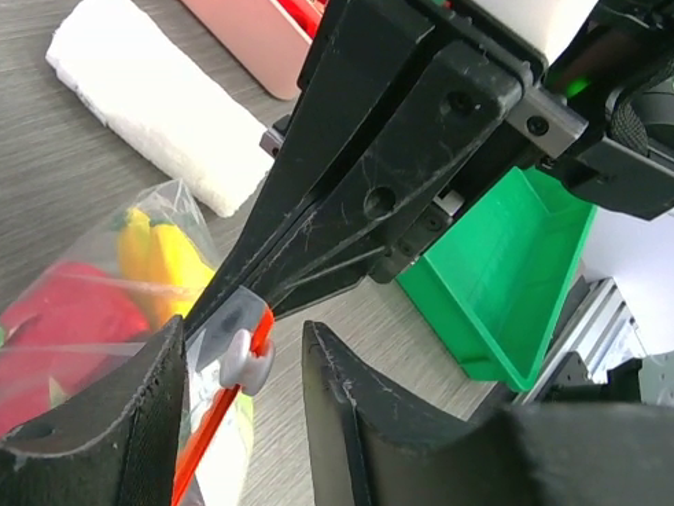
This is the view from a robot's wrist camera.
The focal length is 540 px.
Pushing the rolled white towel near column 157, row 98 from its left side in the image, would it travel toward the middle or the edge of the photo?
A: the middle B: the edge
A
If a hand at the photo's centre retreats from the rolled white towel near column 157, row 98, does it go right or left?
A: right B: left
A
